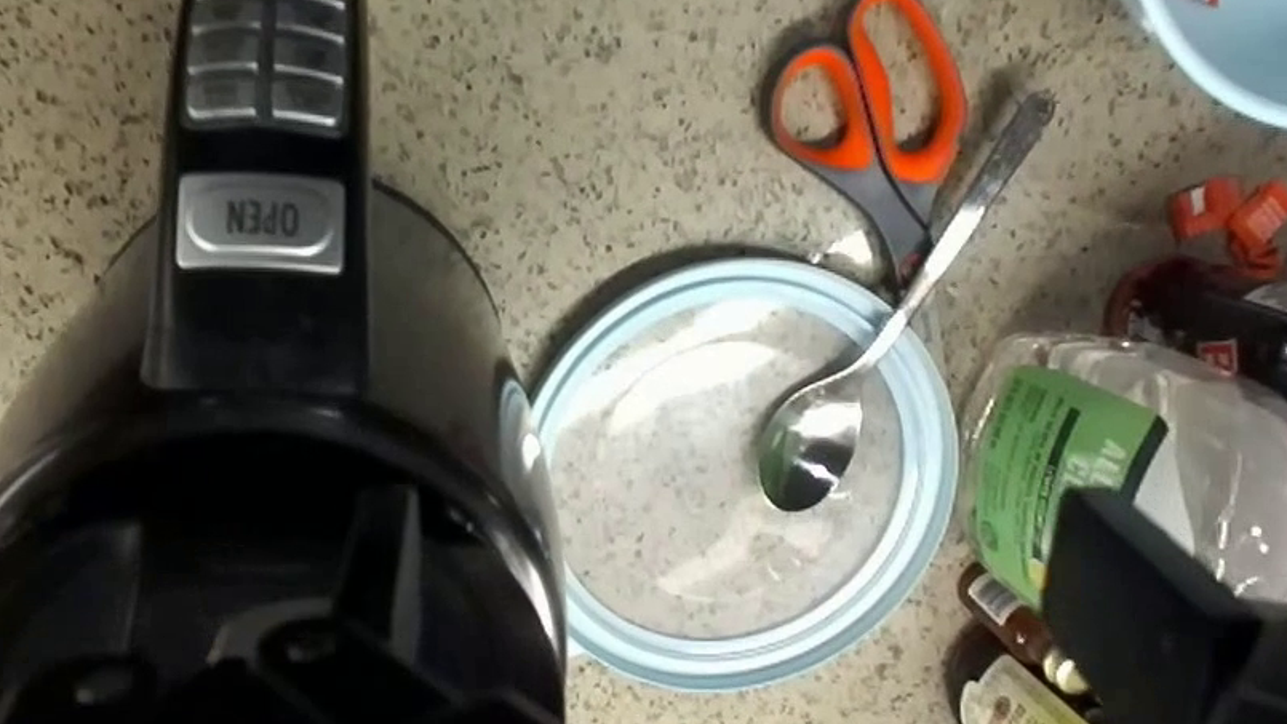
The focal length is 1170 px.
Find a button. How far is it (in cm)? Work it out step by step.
Location: (262, 218)
Edge pixels: (178, 218), (342, 226)
Size in the image = sqrt((342 - 178)^2 + (226 - 218)^2) = 164 px
Actual size: about 3.0 cm
Depth = focal length * actual size / size in the image = 1170 * 3.0 / 164 = 21.4 cm
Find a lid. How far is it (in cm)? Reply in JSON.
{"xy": [725, 590], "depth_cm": 50.7}
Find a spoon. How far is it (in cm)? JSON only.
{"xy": [809, 430], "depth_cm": 47.0}
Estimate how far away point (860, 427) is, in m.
0.491
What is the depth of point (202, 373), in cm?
21.1
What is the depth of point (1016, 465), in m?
0.459
